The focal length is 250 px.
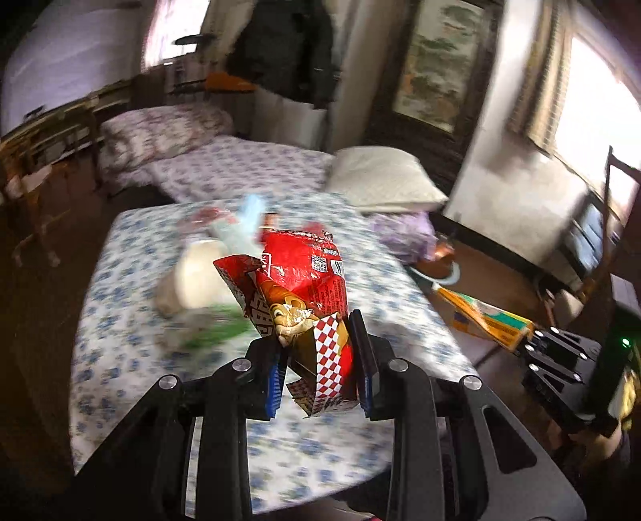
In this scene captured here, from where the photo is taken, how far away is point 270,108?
147.0 cm

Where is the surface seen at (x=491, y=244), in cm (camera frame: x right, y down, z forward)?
(122.4, -8.3, 146.9)

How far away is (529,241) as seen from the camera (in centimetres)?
132.0

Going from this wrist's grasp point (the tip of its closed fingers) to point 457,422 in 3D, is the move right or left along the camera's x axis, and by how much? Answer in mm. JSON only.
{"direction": "right", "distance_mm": 43}

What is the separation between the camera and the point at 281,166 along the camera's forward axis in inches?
44.48

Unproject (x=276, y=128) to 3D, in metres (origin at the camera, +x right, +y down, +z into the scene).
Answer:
(-0.305, -0.874, 1.516)

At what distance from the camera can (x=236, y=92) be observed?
1347 millimetres

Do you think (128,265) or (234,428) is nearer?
(234,428)

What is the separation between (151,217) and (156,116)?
1.167 meters

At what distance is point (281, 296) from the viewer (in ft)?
0.337

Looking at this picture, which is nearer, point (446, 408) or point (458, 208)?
point (446, 408)

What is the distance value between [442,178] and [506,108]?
2.298 feet

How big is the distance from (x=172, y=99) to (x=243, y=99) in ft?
2.654

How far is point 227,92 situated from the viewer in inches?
52.25

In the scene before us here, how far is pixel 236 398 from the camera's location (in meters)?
0.060

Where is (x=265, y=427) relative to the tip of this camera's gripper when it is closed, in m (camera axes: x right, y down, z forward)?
(-0.050, 0.119, 0.048)

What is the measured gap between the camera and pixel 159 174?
2.821ft

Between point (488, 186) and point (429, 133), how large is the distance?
58.4cm

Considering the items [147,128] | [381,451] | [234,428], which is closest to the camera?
[234,428]

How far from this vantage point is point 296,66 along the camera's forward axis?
0.956 m

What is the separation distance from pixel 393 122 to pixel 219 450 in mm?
1409

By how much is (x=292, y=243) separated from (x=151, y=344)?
214 millimetres

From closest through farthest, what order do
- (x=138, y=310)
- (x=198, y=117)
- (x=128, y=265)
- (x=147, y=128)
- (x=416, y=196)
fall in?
1. (x=138, y=310)
2. (x=128, y=265)
3. (x=416, y=196)
4. (x=147, y=128)
5. (x=198, y=117)

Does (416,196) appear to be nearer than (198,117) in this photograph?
Yes

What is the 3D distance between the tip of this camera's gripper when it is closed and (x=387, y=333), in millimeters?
183

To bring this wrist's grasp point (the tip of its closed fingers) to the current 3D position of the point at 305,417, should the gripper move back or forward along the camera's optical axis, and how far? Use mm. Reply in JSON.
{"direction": "forward", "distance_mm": 62}

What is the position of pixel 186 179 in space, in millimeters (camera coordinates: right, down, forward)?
(-528, -300, 834)
